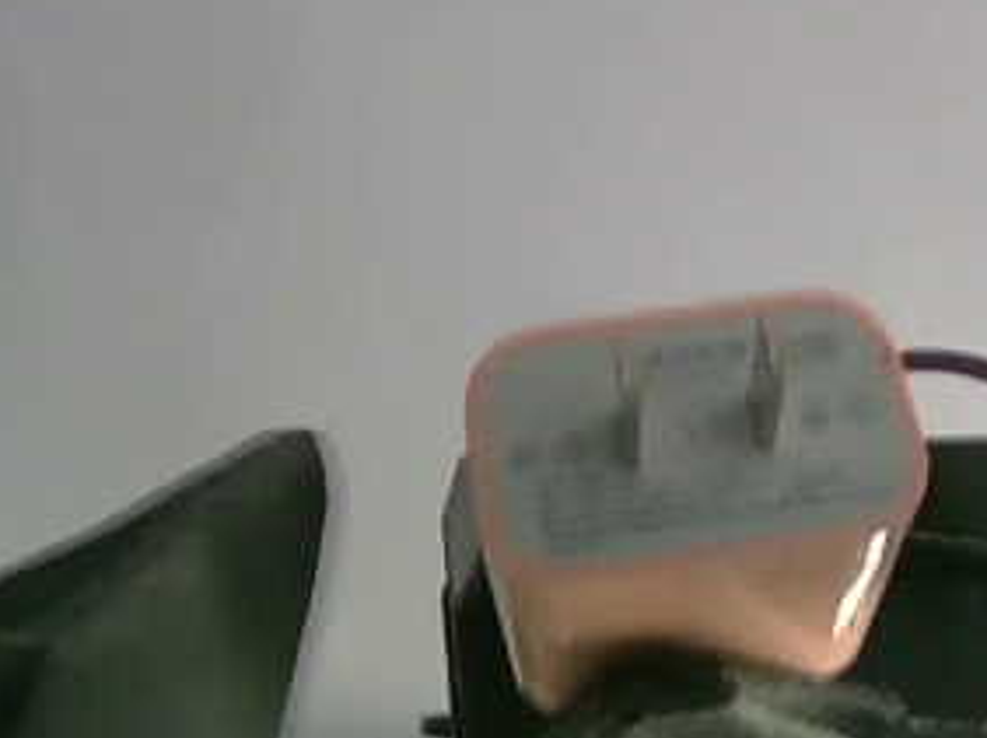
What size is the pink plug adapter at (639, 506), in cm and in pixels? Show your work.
Actual size: about 4.1 cm
Endpoints: (479, 527), (927, 470)
Apparent size = sqrt((927 - 479)^2 + (527 - 470)^2) = 452 px
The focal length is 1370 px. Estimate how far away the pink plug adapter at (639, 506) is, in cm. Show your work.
Distance = focal length * actual size / apparent size = 1370 * 4.1 / 452 = 12.4 cm
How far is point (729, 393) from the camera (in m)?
0.13
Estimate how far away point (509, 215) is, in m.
0.72
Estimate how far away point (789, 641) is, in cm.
14.1
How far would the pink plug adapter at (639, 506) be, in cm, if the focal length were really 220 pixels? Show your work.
Distance = focal length * actual size / apparent size = 220 * 4.1 / 452 = 2.0 cm
